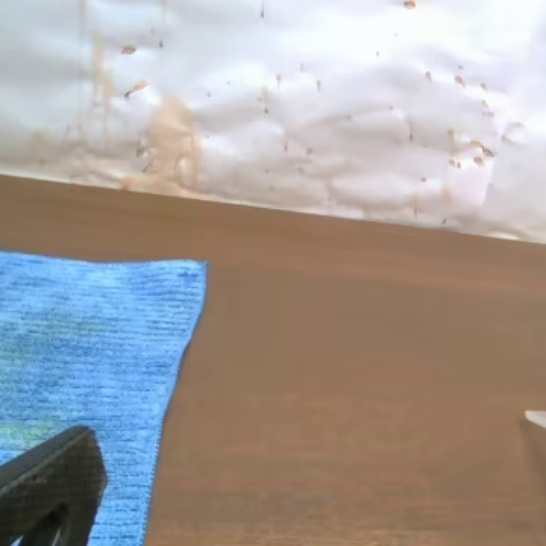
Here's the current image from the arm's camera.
the blue cloth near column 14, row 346 L/R of the jaws - Left.
the blue cloth offset from the fingertips along pointing direction - 0.196 m.
